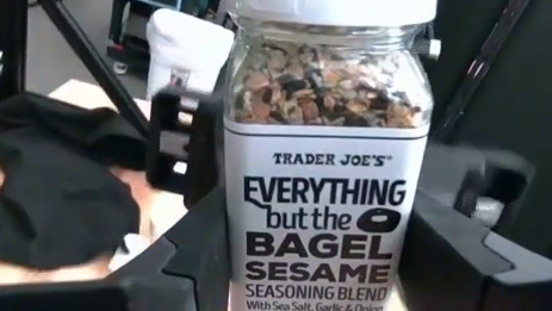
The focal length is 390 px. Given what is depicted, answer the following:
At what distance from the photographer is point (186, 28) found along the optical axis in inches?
78.85

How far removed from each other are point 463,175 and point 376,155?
0.111m

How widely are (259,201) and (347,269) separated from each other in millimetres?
26

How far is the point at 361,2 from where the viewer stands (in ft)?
0.212

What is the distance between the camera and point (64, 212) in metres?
0.430

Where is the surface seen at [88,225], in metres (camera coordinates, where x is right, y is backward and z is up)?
(-0.209, -0.431, -0.078)

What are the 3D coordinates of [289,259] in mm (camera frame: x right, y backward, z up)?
(3, -87, -23)

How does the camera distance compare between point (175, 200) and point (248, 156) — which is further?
point (175, 200)

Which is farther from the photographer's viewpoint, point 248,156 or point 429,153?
point 429,153

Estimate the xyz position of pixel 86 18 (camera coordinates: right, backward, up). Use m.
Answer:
(-1.431, -2.838, 1.034)

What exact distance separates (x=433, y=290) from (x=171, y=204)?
46.9 centimetres

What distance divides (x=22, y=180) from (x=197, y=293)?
465 millimetres

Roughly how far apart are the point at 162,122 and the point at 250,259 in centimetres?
12.6

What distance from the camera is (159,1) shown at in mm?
2534

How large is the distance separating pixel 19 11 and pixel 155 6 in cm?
230.7

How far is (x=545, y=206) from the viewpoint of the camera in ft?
4.196

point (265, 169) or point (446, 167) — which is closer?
point (265, 169)

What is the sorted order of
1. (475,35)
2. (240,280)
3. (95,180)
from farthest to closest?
(475,35) → (95,180) → (240,280)

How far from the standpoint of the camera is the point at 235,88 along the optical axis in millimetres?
76

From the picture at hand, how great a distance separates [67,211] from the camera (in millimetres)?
433

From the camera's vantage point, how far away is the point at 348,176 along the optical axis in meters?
0.078

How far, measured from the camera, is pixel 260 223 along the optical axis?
3.27 inches

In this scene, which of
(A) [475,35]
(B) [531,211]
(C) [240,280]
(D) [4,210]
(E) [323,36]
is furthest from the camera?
(B) [531,211]
